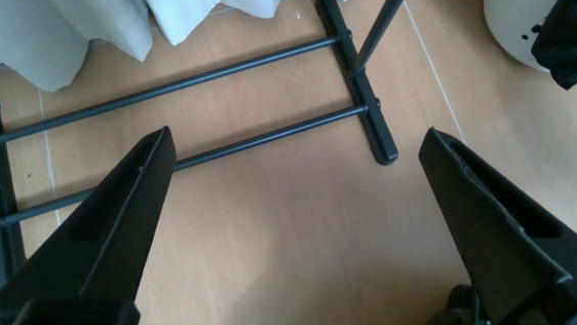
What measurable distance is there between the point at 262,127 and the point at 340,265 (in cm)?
31.9

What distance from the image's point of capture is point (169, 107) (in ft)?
2.313

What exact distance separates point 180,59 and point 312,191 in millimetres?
405

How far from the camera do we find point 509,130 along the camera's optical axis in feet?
2.415

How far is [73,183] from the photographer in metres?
0.667

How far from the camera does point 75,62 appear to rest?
0.672 m

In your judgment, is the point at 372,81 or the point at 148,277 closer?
the point at 148,277

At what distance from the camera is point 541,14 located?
0.635 m

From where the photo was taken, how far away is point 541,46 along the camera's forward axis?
0.612 metres

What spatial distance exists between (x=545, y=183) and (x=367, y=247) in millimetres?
402

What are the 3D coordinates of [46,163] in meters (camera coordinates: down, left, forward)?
(0.001, 0.500, 0.672)

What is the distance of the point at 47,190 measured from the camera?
2.172 ft

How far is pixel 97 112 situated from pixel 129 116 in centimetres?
6.4

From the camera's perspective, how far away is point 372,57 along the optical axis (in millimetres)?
755

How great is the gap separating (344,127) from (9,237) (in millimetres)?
693

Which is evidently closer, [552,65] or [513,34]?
[552,65]

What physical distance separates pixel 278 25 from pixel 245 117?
0.754 feet

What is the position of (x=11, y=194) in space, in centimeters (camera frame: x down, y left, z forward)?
(6.5, 55.6, 65.1)

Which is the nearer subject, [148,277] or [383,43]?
[148,277]

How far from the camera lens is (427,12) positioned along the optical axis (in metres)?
0.784

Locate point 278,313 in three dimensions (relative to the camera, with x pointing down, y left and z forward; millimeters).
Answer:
(284, 19, 638)
